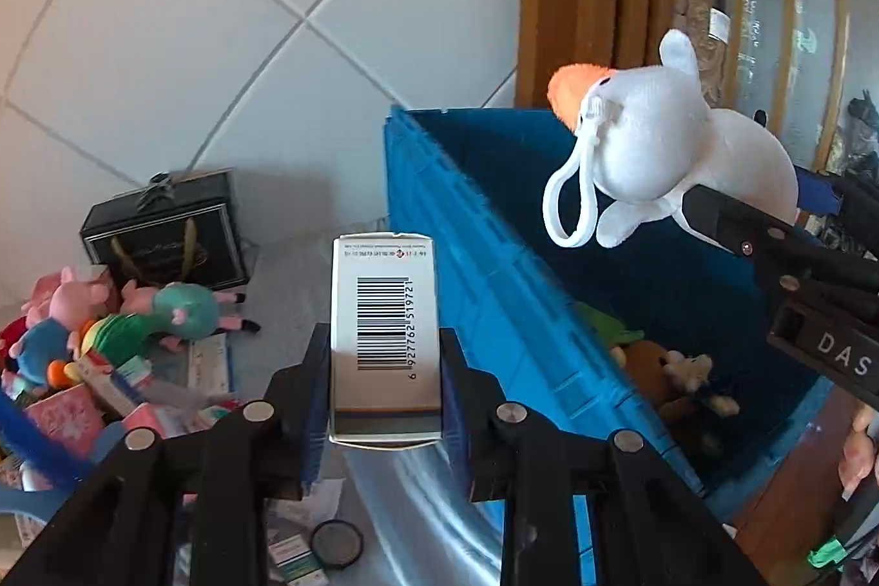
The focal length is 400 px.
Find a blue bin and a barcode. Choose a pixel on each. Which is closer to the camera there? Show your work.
Blue bin: pixel (447, 213), depth ≈ 32.6 cm
Barcode: pixel (386, 336), depth ≈ 10.4 cm
Depths: 10.4 < 32.6
Answer: barcode
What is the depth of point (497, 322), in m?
0.236
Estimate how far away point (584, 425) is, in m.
0.153
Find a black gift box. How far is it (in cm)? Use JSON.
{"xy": [167, 239], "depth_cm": 57.5}
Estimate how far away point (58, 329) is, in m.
0.412
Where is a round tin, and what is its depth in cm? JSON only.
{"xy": [338, 542], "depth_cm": 30.8}
